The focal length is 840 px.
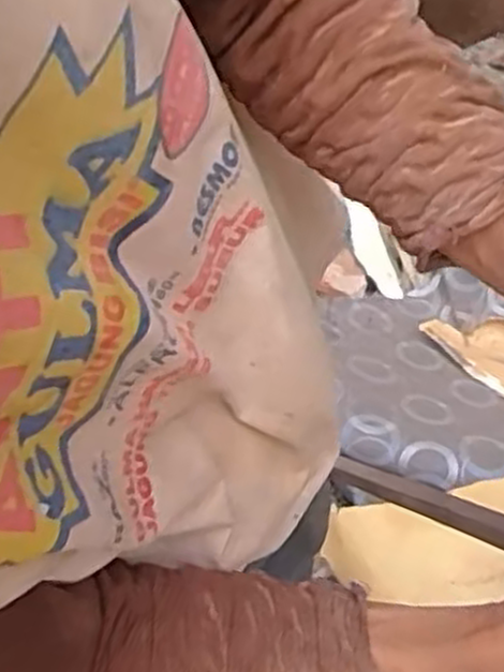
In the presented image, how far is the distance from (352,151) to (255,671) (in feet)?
0.800

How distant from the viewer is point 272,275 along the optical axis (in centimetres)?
40.1

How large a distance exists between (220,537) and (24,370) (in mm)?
211

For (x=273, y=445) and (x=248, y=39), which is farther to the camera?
(x=273, y=445)

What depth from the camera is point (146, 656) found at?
39.7 centimetres

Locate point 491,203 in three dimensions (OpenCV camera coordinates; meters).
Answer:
(0.099, -0.054, 0.347)

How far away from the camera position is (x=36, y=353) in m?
0.288

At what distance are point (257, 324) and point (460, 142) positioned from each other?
12.5 centimetres

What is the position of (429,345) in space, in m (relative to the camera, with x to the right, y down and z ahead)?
(0.320, 0.018, 1.502)

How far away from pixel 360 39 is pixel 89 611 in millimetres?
281

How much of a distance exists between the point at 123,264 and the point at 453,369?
3.881ft

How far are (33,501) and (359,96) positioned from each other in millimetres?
213

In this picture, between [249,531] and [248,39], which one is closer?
[248,39]

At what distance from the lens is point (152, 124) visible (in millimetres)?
299

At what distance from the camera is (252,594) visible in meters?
0.420

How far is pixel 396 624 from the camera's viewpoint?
39.2 cm

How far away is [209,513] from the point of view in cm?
44.5

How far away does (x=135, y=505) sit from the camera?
1.289ft

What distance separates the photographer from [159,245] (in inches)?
13.44

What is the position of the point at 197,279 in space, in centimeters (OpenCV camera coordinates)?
(-2.2, -2.3, 37.8)
